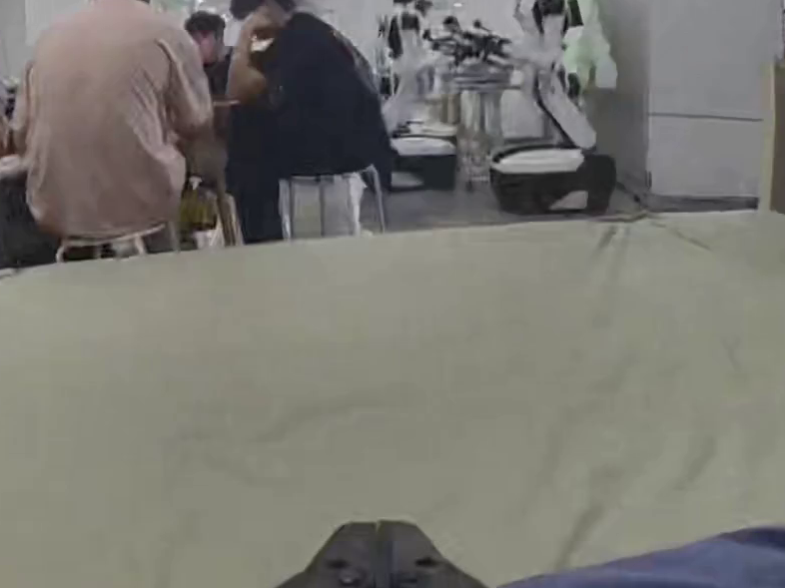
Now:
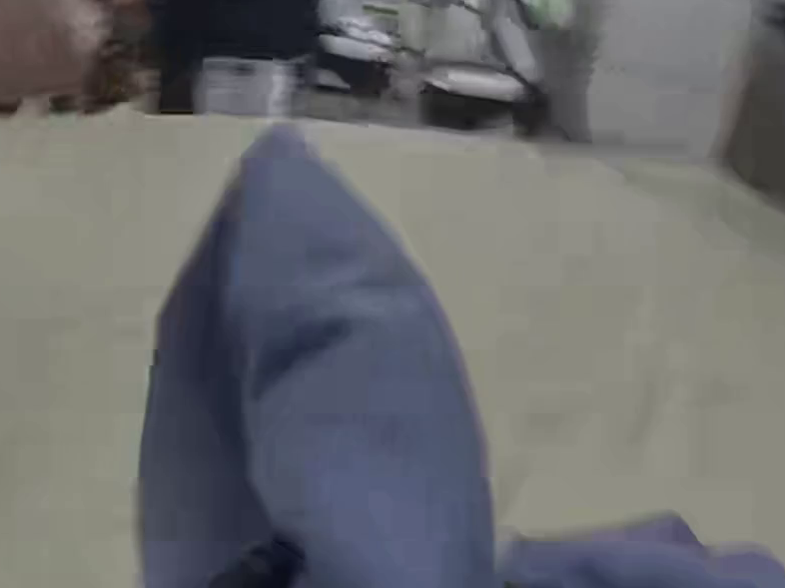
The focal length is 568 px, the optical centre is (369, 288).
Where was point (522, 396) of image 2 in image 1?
[604, 453]
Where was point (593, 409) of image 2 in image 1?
[664, 455]
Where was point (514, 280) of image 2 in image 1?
[589, 355]
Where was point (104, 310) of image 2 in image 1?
[248, 423]
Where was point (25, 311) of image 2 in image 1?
[179, 429]
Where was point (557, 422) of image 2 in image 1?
[634, 470]
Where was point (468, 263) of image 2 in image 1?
[548, 345]
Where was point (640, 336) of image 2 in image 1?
[702, 387]
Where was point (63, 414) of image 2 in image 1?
[233, 509]
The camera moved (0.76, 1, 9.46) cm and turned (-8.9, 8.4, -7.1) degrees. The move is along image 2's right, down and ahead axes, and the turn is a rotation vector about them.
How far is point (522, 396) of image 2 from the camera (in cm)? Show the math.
In image 1: (604, 453)
Lens distortion: too large to triangulate
Depth by eye ~ 38.0 cm
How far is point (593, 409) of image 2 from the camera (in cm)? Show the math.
In image 1: (664, 455)
Lens distortion: too large to triangulate
Depth by eye ~ 37.3 cm
